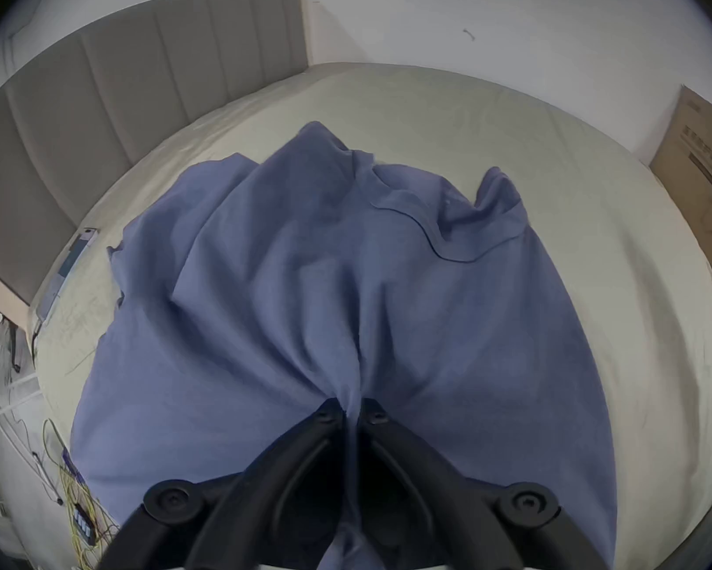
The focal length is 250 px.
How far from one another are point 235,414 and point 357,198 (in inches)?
6.41

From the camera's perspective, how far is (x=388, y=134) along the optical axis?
0.876 feet

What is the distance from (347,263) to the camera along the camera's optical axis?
14.9cm

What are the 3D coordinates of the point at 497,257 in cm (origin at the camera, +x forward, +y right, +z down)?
(15.2, 9.6, -1.9)

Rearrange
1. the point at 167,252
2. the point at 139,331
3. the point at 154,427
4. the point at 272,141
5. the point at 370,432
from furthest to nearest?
the point at 272,141 > the point at 167,252 > the point at 139,331 > the point at 154,427 > the point at 370,432

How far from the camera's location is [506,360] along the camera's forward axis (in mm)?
115

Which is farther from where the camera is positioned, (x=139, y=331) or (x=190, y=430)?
(x=139, y=331)

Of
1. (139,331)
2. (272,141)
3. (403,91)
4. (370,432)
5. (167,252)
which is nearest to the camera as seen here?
(370,432)

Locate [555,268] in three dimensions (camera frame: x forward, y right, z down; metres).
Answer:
(0.149, 0.150, -0.014)

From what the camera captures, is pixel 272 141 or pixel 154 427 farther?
pixel 272 141

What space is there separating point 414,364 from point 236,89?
743 millimetres

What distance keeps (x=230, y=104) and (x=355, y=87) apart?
30.3 cm

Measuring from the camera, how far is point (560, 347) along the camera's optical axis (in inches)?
4.68

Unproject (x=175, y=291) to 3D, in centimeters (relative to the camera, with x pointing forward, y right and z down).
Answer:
(13.8, -12.0, 0.3)

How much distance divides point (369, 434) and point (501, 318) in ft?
0.33

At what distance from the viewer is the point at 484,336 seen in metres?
0.12

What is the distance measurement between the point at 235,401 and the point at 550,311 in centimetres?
19.7

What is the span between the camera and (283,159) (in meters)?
0.17

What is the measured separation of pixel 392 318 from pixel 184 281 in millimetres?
132

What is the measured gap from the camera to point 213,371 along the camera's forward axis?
11.8cm

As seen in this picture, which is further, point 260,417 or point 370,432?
point 260,417

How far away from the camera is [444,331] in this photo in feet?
0.42

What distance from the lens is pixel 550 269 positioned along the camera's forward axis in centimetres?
14.8
